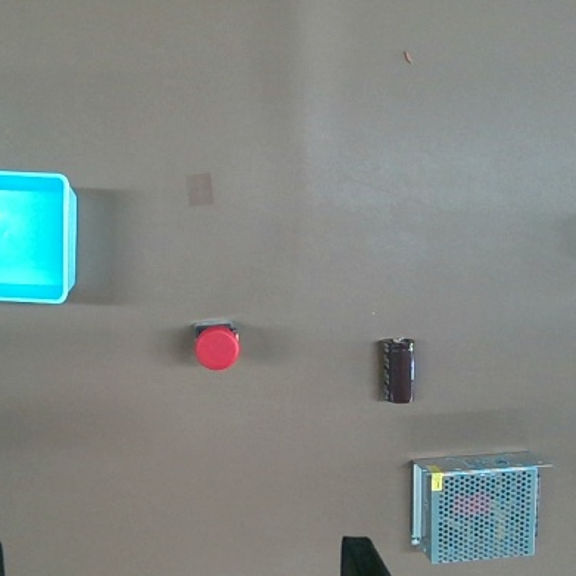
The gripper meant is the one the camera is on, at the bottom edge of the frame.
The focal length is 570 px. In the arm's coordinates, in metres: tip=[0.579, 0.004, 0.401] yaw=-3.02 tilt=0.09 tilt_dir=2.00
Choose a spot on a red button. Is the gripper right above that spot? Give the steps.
Red button: at (215, 345)
Spot straight below the gripper: (191, 331)
Error right in the picture: about 0.022 m
Error up in the picture: about -0.001 m
Picture right, in the arm's axes = (cos(yaw), sin(yaw)) = (cos(-3.02), sin(-3.02)) = (-0.993, -0.121)
Picture up, in the arm's axes = (-sin(yaw), cos(yaw)) = (0.121, -0.993)
Move = error right * picture right + error up * picture up = 0.022 * (-0.993, -0.121) + (-0.001) * (0.121, -0.993) = (-0.022, -0.002) m
Goal = tip + move = (0.579, 0.004) + (-0.022, -0.002) = (0.557, 0.002) m
Length of the move = sqrt((-0.022)^2 + (-0.002)^2) = 0.022 m
Lined up (within 0.02 m)? 0.022 >= 0.02, so no
